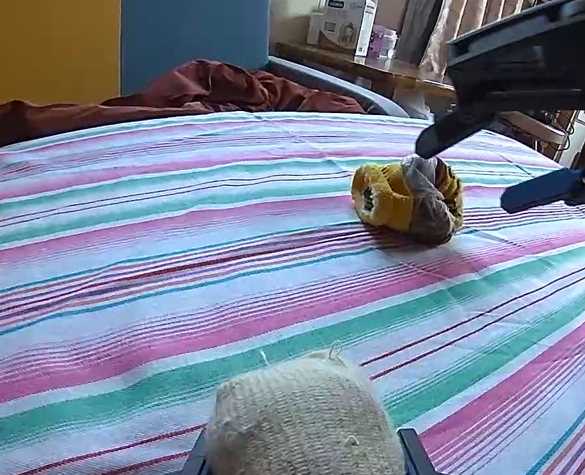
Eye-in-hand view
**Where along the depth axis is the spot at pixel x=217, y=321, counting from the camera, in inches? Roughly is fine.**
In camera coordinates, the spot at pixel x=217, y=321 has a depth of 7 inches.

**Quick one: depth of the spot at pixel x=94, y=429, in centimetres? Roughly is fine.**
In camera coordinates, the spot at pixel x=94, y=429 has a depth of 11 centimetres.

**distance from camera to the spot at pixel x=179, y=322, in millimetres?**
From the viewpoint of this photo, the spot at pixel x=179, y=322 is 163 millimetres away.

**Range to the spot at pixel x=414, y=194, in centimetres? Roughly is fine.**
The range from the camera to the spot at pixel x=414, y=194 is 25 centimetres.

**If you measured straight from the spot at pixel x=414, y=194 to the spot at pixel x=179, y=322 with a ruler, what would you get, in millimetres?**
distance from the spot at pixel x=414, y=194 to the spot at pixel x=179, y=322 is roughly 159 millimetres

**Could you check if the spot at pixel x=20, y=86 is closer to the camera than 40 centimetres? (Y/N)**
N

